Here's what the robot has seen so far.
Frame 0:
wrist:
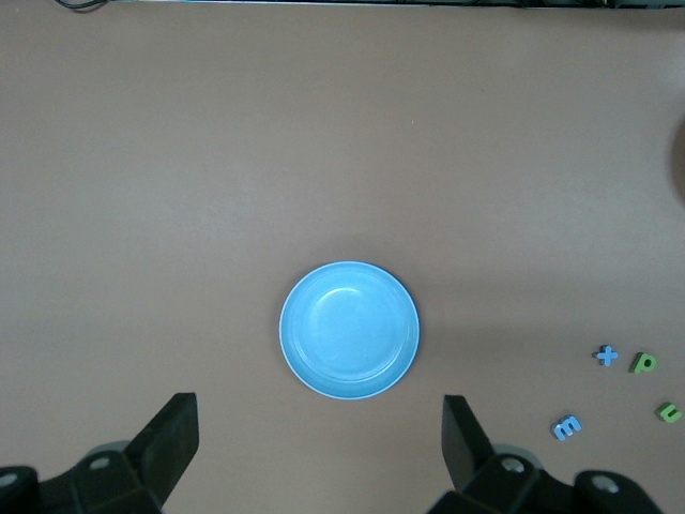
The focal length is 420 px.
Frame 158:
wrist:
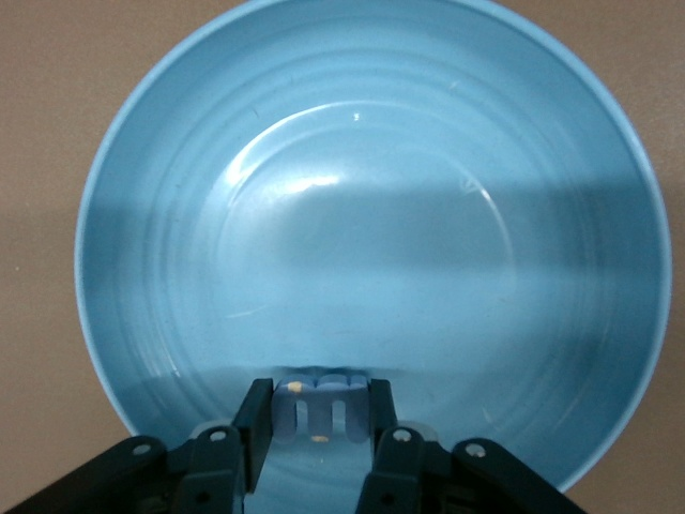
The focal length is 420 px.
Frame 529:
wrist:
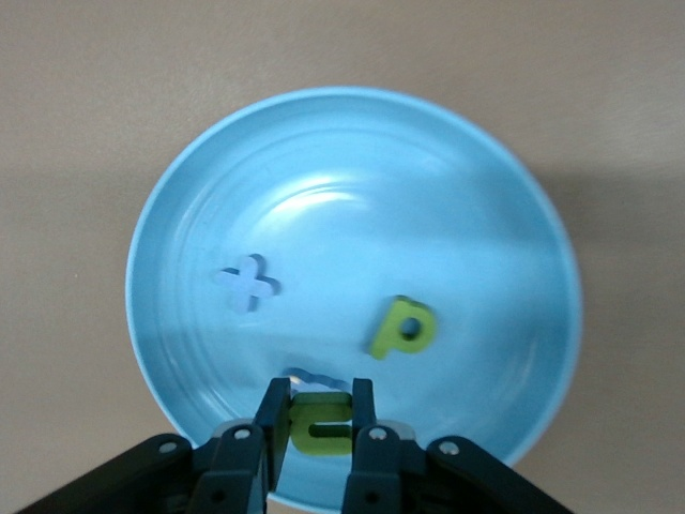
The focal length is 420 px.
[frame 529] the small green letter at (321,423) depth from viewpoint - 15.2 centimetres.
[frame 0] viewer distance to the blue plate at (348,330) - 61.1 centimetres.
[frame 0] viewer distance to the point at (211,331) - 62.2 centimetres.
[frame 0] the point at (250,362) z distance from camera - 62.2 centimetres.
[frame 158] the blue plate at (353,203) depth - 15.6 centimetres.
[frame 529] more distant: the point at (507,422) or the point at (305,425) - The point at (507,422).
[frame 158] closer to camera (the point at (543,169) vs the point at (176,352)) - The point at (543,169).
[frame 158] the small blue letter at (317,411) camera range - 15.3 centimetres.
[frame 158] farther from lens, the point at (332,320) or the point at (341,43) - The point at (332,320).
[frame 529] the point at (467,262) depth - 19.0 centimetres.
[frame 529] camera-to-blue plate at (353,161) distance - 18.6 centimetres.
